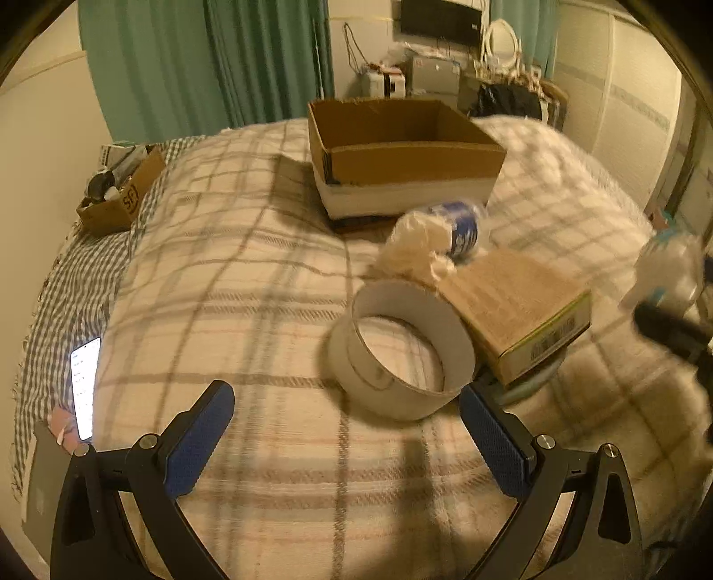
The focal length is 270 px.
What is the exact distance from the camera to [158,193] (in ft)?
1.192

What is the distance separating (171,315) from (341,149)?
0.195 m

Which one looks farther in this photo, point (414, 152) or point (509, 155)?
point (509, 155)

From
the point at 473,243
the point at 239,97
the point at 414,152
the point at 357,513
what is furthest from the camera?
the point at 239,97

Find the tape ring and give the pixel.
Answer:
(406, 348)

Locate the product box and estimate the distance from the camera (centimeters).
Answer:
[522, 308], 13.4 centimeters

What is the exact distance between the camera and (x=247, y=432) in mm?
112

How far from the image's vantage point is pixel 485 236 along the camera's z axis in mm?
272

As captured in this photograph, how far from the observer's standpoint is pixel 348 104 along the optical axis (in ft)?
1.070

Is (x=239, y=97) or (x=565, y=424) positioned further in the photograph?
(x=239, y=97)

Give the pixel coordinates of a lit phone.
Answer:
(85, 384)

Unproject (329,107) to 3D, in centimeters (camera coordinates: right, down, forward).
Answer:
(-2.4, -28.7, 32.5)

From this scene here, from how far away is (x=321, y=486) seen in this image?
100 millimetres

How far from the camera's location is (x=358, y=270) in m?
0.229

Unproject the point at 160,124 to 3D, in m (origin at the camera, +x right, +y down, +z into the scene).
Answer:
(-0.866, -0.842, 0.848)

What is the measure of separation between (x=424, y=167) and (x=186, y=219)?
26.3cm

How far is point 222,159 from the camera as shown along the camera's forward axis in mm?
338

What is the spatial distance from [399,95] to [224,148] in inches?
70.36

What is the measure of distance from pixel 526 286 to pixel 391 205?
7.04 inches

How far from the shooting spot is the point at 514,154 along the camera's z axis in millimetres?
355
